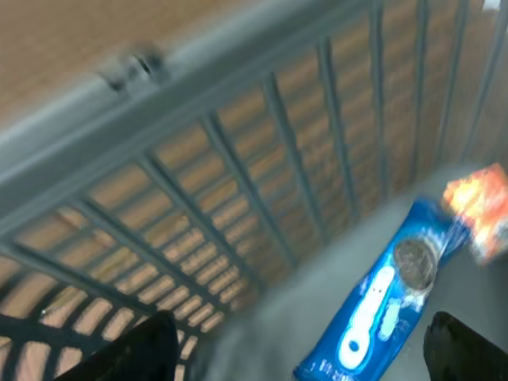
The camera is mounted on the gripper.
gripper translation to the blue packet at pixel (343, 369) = Right by 35 millimeters, down by 178 millimeters, forward by 135 millimeters.
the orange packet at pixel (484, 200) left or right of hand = Right.
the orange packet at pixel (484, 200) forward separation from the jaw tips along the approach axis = 232 millimeters.
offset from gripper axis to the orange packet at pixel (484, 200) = Right by 170 millimeters, down by 73 millimeters.
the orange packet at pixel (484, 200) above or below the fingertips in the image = Above.
